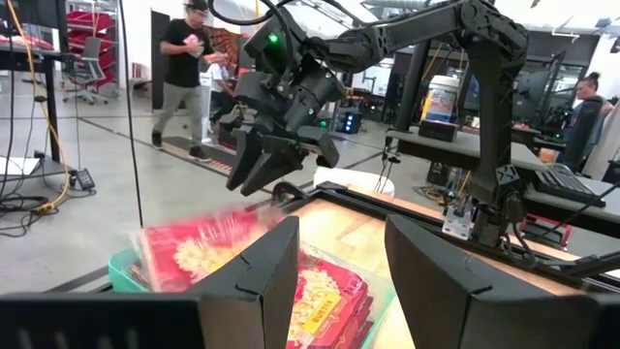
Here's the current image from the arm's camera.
Input: For pointing straight at the popcorn bag @ (186, 247), is the needed shift up or down in the camera frame?
[A] down
[B] up
Output: A
Input: With respect to the gripper, is the popcorn bag @ (186, 247) located on the left or on the right?
[A] left
[B] right
Output: A
Input: How far must the jaws travel forward to reach the level of the popcorn bag @ (186, 247)?
[A] 9.7cm
[B] 20.5cm
Output: B
